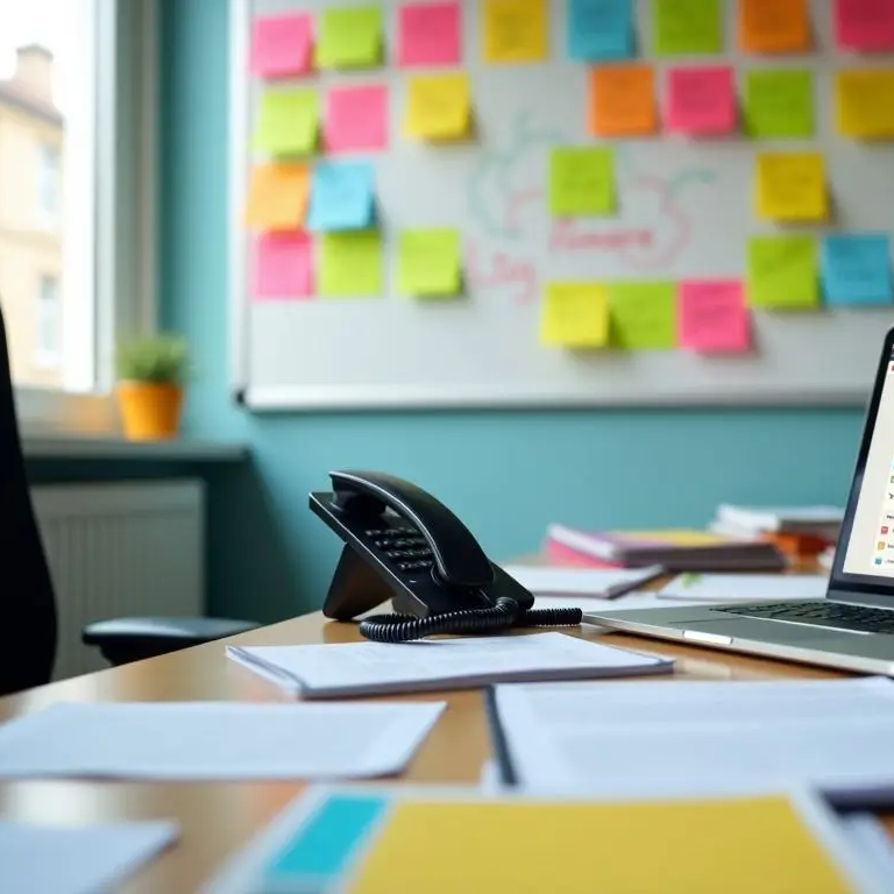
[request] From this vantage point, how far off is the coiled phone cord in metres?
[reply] ~0.977 meters.
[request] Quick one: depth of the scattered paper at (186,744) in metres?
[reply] ~0.692 meters.
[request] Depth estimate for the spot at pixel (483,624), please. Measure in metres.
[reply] ~0.989 meters.
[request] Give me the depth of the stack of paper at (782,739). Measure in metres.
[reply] ~0.672 meters.
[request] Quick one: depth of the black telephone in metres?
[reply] ~1.019 meters.
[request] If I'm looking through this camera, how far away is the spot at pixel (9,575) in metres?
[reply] ~1.123 meters.
